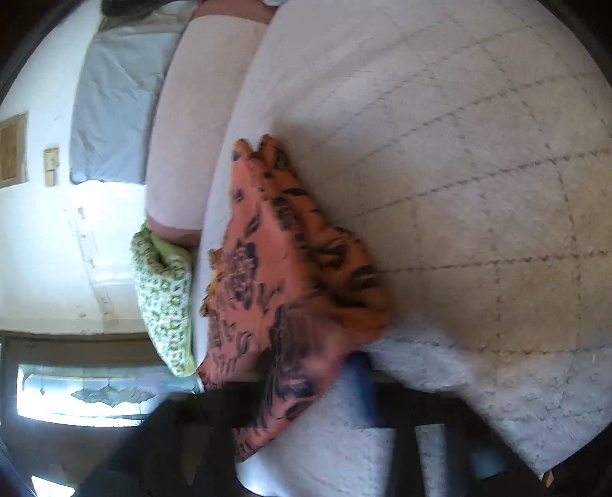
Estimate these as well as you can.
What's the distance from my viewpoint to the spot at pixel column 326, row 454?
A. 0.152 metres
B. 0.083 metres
A

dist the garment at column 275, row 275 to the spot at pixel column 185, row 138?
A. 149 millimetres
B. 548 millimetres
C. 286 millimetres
B

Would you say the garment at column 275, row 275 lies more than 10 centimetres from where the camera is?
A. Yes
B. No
A

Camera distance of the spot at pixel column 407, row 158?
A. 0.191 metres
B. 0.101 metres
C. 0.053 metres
B

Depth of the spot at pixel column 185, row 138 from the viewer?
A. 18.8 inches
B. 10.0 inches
A

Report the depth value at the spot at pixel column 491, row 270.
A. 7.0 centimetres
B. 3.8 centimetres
A

